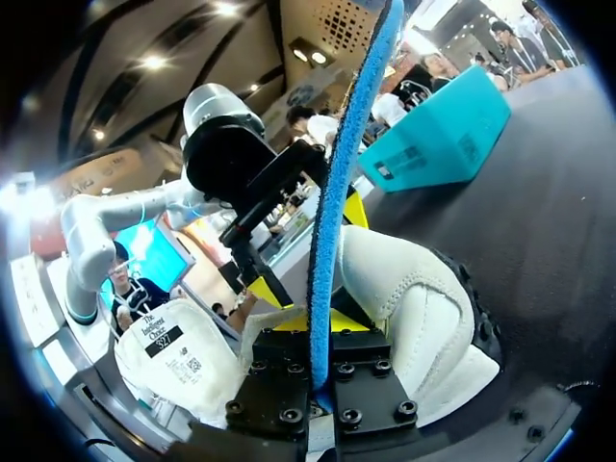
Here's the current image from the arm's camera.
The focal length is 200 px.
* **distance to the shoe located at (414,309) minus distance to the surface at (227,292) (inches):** -145.9
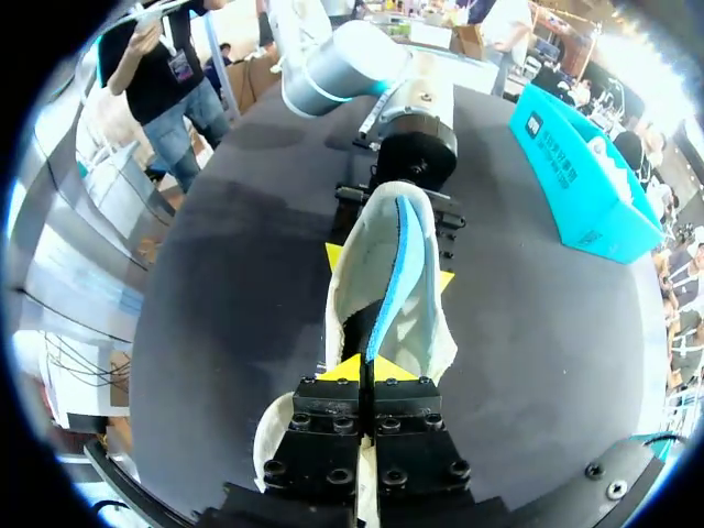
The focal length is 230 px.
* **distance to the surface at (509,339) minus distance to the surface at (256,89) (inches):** -39.6
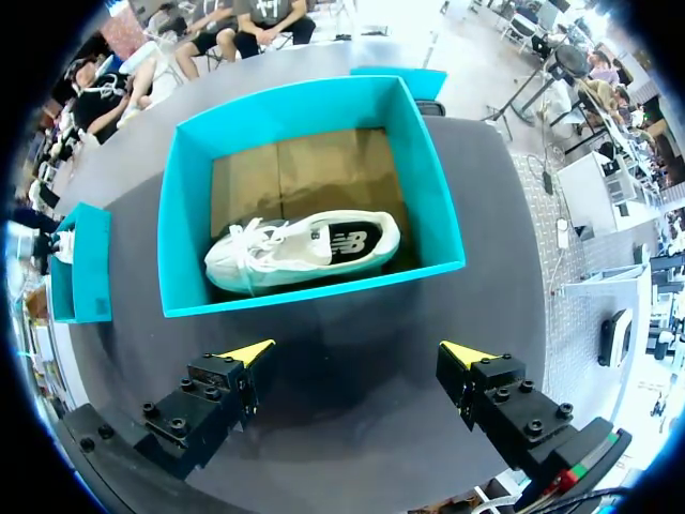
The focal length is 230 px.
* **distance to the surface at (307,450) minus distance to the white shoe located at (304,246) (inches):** 2.3
